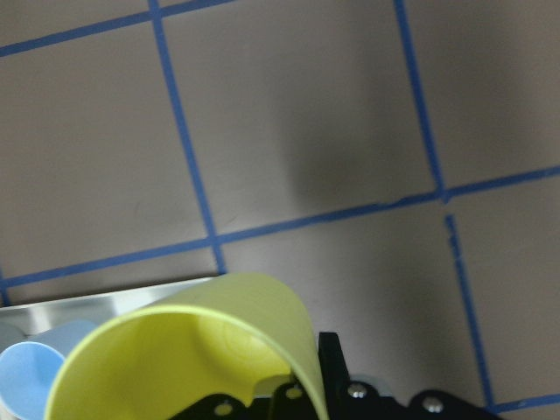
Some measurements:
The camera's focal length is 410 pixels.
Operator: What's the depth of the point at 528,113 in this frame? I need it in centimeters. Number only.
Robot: 40.1
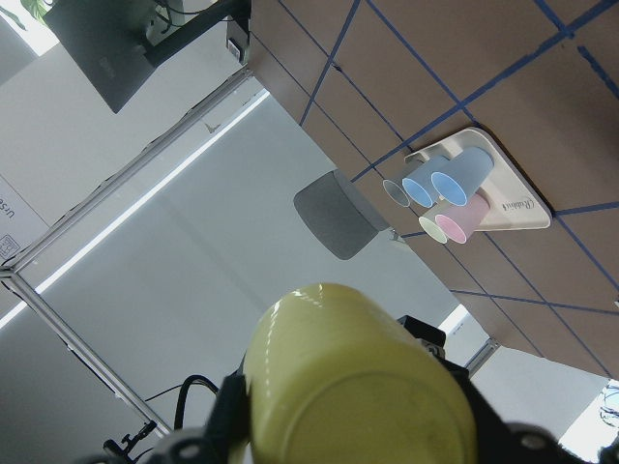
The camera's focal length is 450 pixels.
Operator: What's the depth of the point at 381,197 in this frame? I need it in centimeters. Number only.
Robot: 132.3
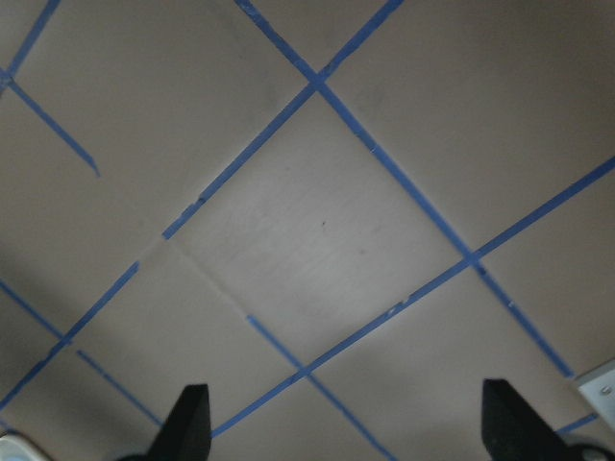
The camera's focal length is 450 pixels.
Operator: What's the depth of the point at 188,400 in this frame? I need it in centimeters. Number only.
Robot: 13.2
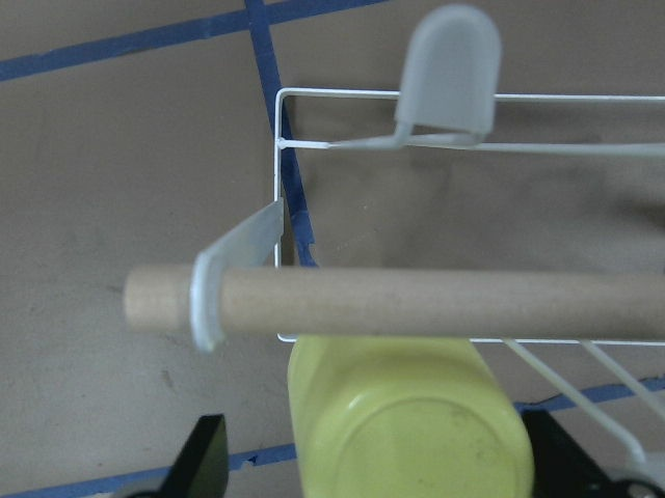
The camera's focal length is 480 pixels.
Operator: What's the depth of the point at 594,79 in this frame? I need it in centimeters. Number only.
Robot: 25.2
